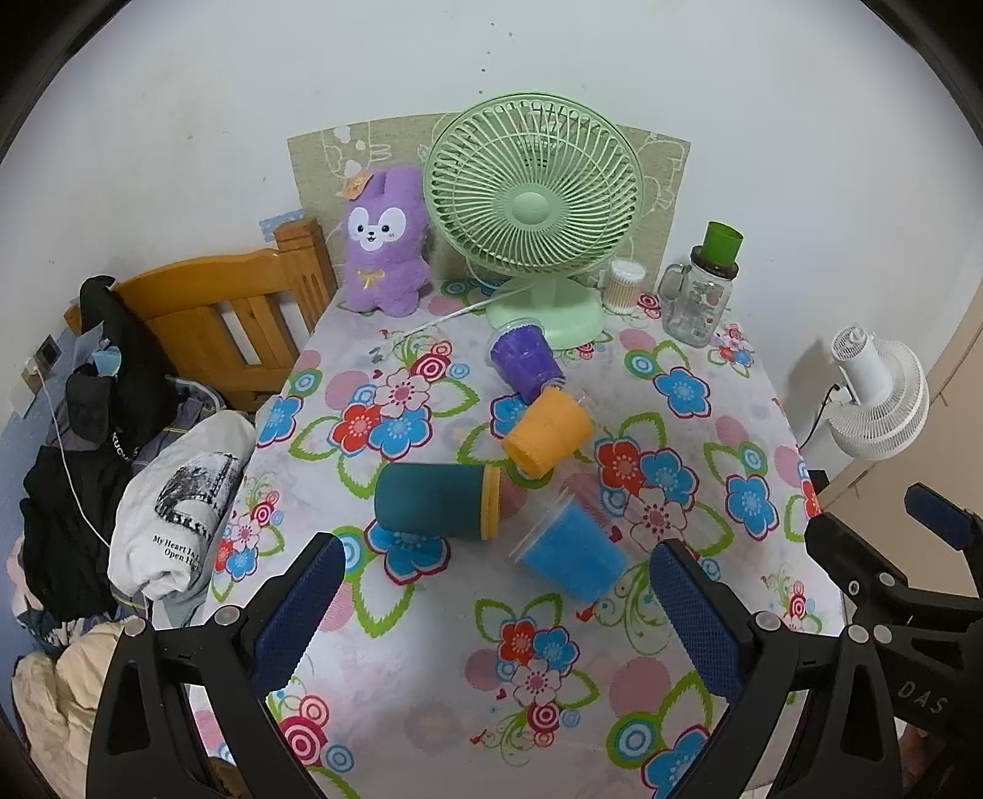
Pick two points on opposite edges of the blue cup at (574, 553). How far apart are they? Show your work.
Real size ~ 6.1 cm
Opposite edges: (550, 582), (599, 525)
Apparent size = sqrt((599 - 550)**2 + (582 - 525)**2) = 75 px
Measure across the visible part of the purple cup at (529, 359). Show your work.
Real size ~ 6.6 cm
Opposite edges: (502, 378), (550, 347)
Apparent size = sqrt((550 - 502)**2 + (378 - 347)**2) = 57 px
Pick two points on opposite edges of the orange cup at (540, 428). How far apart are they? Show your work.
Real size ~ 6.1 cm
Opposite edges: (524, 414), (571, 455)
Apparent size = sqrt((571 - 524)**2 + (455 - 414)**2) = 62 px
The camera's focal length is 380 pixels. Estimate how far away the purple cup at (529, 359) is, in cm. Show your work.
Distance = focal length * real size / apparent size = 380 * 6.6 / 57 = 44.0 cm
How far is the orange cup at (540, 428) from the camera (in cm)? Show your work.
Distance = focal length * real size / apparent size = 380 * 6.1 / 62 = 37.4 cm
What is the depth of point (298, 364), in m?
0.494
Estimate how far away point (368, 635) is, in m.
0.287
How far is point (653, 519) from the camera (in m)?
0.354
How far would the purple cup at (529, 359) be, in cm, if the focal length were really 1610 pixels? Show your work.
Distance = focal length * real size / apparent size = 1610 * 6.6 / 57 = 186.4 cm
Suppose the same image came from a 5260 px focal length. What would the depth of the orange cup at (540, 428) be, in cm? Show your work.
Distance = focal length * real size / apparent size = 5260 * 6.1 / 62 = 517.5 cm
